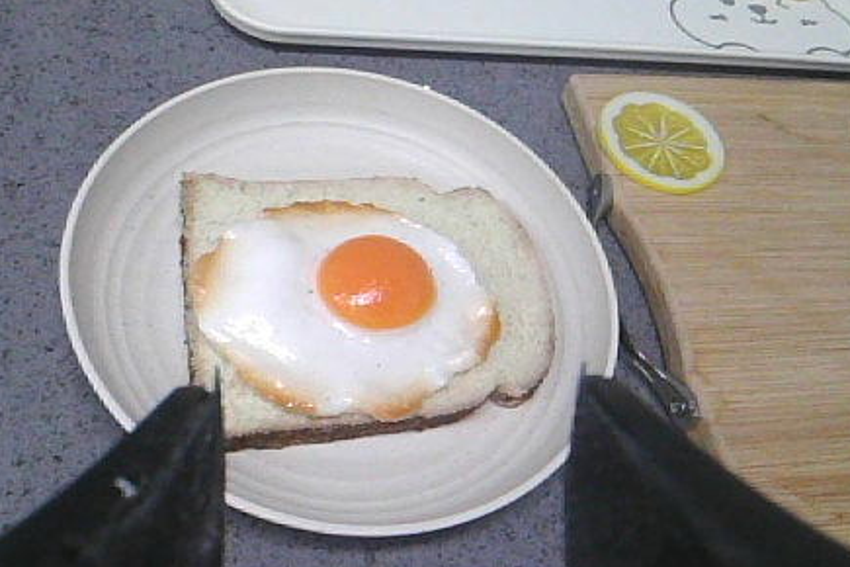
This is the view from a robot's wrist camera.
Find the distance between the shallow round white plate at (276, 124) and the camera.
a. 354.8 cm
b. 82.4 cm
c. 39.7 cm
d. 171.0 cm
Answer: c.
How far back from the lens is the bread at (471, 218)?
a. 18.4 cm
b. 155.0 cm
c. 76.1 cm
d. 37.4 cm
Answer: d.
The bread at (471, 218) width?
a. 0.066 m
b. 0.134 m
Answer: b.
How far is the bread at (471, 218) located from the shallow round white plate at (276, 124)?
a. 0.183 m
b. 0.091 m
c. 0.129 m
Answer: b.
